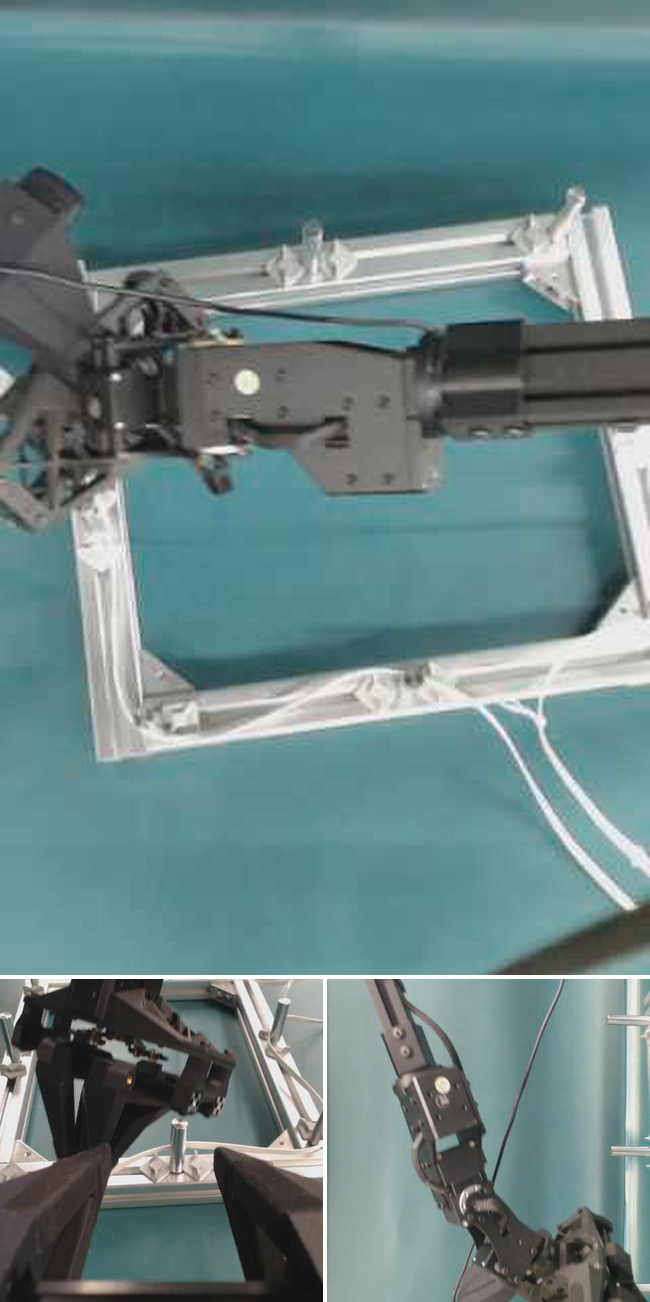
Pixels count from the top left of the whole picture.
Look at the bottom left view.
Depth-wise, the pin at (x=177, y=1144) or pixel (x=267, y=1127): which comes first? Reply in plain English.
The pin at (x=177, y=1144) is closest.
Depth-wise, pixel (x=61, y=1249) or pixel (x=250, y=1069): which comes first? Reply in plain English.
Pixel (x=61, y=1249) is closest.
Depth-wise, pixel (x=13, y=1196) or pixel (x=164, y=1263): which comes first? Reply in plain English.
Pixel (x=13, y=1196) is closest.
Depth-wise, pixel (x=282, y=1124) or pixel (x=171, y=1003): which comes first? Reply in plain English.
Pixel (x=282, y=1124) is closest.
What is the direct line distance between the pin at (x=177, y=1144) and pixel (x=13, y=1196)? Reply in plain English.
Roughly 222 mm.
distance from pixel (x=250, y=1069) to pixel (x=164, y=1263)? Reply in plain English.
The distance is about 254 mm.
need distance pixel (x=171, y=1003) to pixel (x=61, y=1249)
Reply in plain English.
Approximately 499 mm.
